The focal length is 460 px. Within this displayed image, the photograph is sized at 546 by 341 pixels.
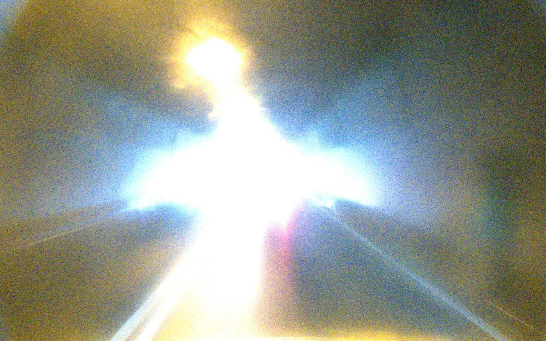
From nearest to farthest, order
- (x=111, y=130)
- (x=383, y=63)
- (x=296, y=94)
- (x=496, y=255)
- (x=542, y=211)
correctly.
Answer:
(x=542, y=211) < (x=496, y=255) < (x=383, y=63) < (x=111, y=130) < (x=296, y=94)

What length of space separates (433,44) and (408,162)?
12.0ft

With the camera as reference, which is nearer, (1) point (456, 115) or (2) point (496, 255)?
(2) point (496, 255)

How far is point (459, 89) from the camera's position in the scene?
925cm

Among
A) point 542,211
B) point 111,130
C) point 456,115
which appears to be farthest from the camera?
point 111,130

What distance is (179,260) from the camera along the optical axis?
24.0ft

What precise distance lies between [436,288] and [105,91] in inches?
569

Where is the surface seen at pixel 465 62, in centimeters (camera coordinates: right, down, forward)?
(363, -195, 888)

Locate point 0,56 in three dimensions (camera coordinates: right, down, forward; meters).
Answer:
(-6.37, -2.44, 10.57)

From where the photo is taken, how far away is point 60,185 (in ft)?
47.6

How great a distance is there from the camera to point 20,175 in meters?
11.9

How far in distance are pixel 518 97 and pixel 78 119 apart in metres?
13.6

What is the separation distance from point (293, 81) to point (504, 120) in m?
14.1

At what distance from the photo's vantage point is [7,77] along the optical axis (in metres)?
11.1

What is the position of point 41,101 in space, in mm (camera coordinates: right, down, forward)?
(-6568, -1757, 12765)

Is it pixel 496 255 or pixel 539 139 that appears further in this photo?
pixel 496 255

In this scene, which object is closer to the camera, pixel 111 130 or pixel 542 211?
pixel 542 211

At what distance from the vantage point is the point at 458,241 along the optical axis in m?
8.75

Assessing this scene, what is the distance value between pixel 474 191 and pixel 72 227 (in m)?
9.37

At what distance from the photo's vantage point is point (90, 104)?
1634 centimetres

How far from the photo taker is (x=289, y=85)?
69.9ft

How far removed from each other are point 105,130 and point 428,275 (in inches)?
603

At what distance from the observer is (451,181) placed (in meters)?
9.89
